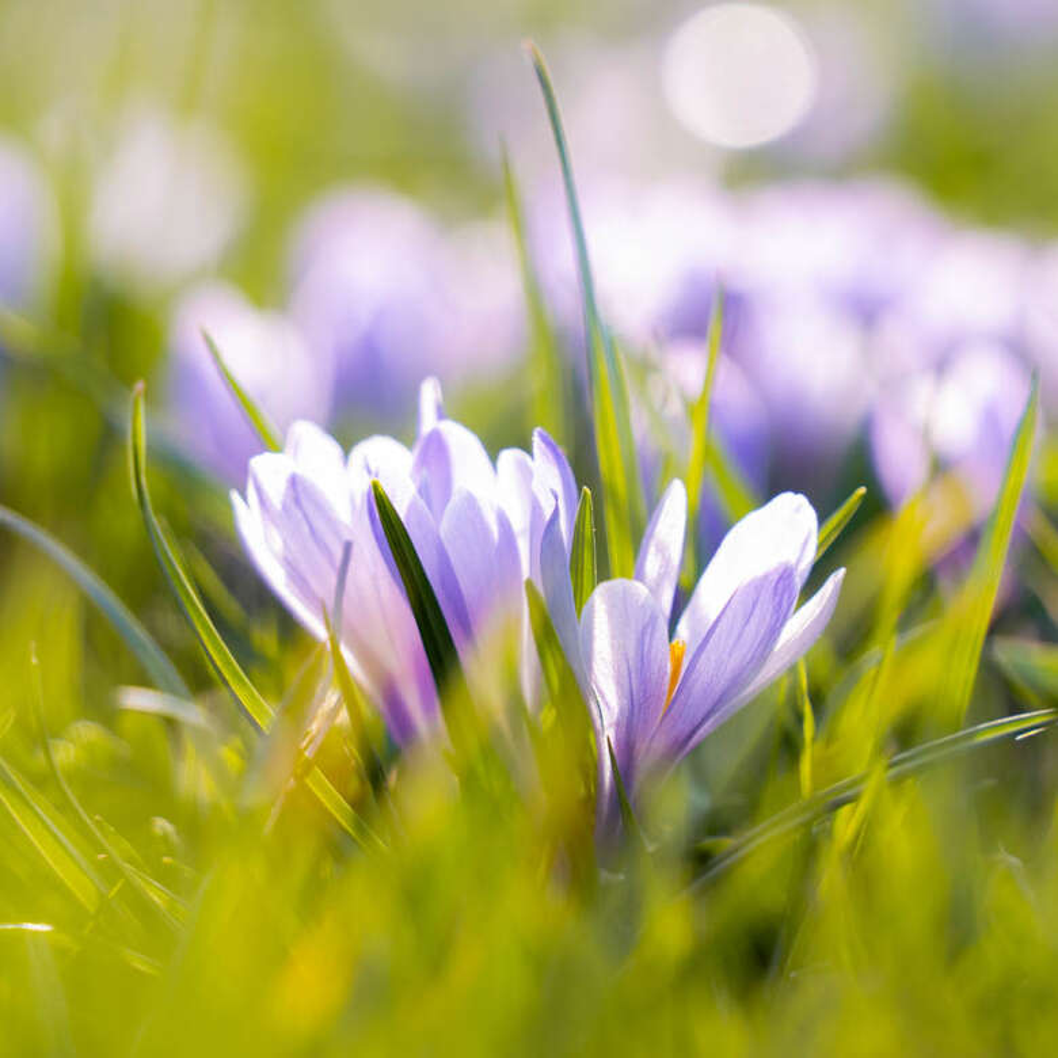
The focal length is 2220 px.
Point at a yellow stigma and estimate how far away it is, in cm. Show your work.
Position in the image: (674, 668)
Edge pixels: (666, 708), (680, 639)
Size in the image = √((680 - 666)² + (708 - 639)²) = 70 px
True size ≈ 1.1 cm
Distance from the camera = focal length × true size / size in the image = 2220 × 1.1 / 70 = 34.9 cm
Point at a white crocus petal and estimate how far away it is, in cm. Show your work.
Position in the image: (624, 678)
Edge pixels: (605, 828), (627, 581)
Size in the image = √((627 - 605)² + (828 - 581)²) = 248 px
True size ≈ 3.6 cm
Distance from the camera = focal length × true size / size in the image = 2220 × 3.6 / 248 = 32.2 cm
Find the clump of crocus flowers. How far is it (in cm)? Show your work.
Position in the image: (493, 570)
Edge pixels: (232, 499), (796, 657)
Size in the image = √((796 - 232)² + (657 - 499)²) = 586 px
True size ≈ 8.6 cm
Distance from the camera = focal length × true size / size in the image = 2220 × 8.6 / 586 = 32.6 cm
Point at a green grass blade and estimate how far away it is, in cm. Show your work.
Position in the image: (602, 379)
Edge pixels: (533, 45), (631, 574)
Size in the image = √((631 - 533)² + (574 - 45)²) = 538 px
True size ≈ 9.0 cm
Distance from the camera = focal length × true size / size in the image = 2220 × 9.0 / 538 = 37.1 cm
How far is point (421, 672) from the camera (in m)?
0.337
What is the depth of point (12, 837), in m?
0.325
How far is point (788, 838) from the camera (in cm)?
32.1
